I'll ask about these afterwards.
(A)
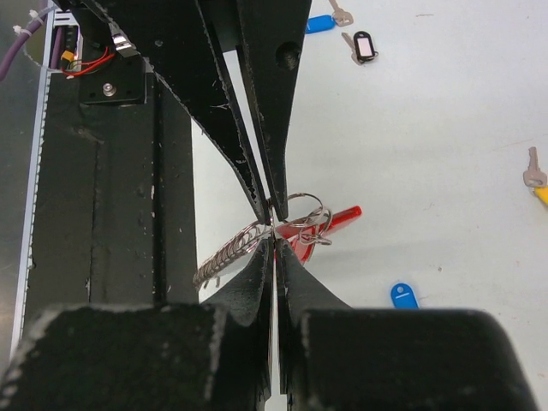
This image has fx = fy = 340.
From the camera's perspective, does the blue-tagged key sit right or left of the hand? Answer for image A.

Right.

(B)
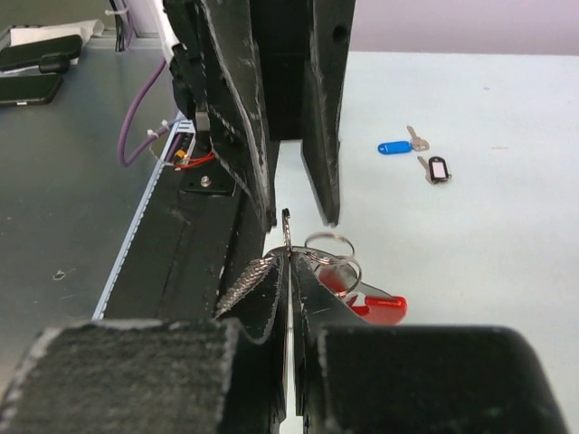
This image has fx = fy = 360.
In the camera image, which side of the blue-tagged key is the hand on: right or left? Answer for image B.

Left.

